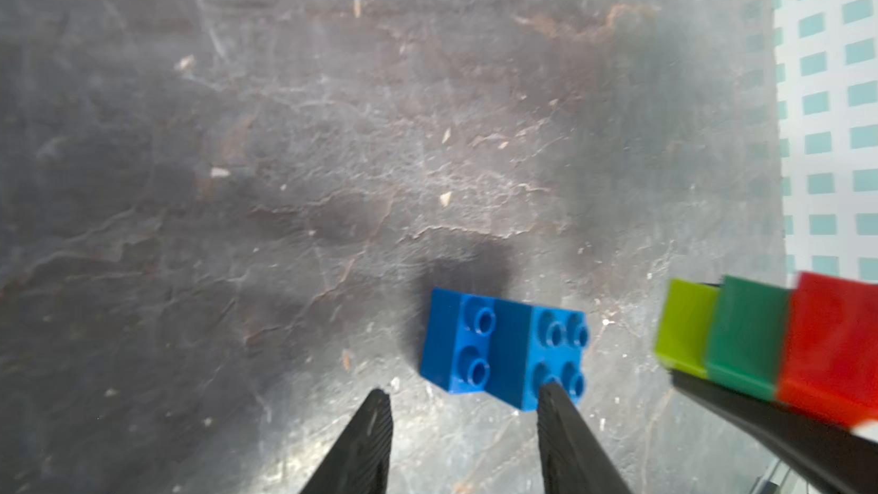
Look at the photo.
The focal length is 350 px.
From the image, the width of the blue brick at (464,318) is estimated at 2.4 centimetres.
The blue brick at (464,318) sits 12.4 centimetres from the camera.
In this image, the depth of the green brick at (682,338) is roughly 13.8 centimetres.
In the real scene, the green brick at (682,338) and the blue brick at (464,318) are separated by 8.7 centimetres, point to point.
